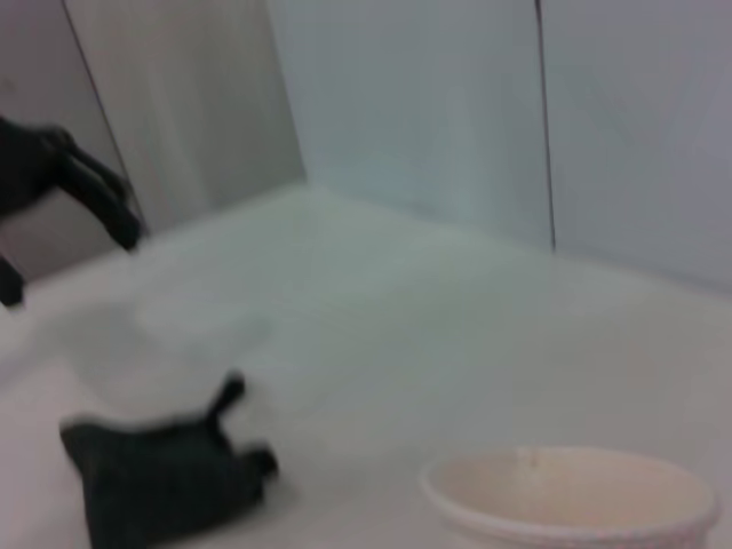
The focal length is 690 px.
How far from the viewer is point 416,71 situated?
0.631 meters

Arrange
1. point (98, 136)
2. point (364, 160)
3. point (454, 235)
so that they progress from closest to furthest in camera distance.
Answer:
point (454, 235) < point (364, 160) < point (98, 136)

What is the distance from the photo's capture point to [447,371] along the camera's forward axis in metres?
0.441

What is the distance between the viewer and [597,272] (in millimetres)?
518

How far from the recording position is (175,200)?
1.470 m

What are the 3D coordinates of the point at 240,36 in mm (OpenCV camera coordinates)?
(-211, -382, 1108)

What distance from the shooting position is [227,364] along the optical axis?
1.626 ft

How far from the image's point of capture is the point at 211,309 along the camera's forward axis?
574 millimetres

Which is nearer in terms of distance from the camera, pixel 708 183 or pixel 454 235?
pixel 708 183

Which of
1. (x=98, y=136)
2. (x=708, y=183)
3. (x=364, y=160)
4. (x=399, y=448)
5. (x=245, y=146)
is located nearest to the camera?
(x=399, y=448)

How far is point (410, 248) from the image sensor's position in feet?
1.997

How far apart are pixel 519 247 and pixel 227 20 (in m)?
0.748

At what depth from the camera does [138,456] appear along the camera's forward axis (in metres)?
0.368

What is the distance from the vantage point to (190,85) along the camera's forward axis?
49.40 inches

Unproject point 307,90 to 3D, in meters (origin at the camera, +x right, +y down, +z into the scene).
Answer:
(-0.076, -0.212, 0.794)

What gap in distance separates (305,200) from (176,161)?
2.403 ft

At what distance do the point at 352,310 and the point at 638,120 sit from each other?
0.796 ft

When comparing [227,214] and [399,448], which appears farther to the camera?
[227,214]

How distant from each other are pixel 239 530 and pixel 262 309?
0.230m

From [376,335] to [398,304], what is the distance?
43mm

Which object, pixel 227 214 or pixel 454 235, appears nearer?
pixel 454 235

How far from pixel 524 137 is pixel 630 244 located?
0.120 meters

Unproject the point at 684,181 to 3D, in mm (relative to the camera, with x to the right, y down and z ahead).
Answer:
(206, -63, 464)
